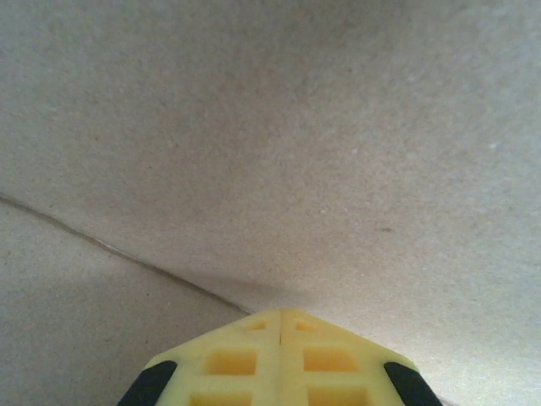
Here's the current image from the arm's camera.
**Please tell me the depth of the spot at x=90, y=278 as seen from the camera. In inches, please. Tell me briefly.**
The distance from the camera to the spot at x=90, y=278 is 3.6 in.

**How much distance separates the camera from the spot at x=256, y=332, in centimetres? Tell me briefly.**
The camera sees the spot at x=256, y=332 at a depth of 7.5 cm.

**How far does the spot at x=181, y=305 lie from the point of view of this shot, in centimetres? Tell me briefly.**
The spot at x=181, y=305 lies at roughly 10.2 cm from the camera.

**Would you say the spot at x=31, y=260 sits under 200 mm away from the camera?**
yes

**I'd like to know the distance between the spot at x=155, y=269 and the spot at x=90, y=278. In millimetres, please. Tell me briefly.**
The estimated distance from the spot at x=90, y=278 to the spot at x=155, y=269 is 18 mm.

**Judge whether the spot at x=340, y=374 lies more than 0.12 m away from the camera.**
no

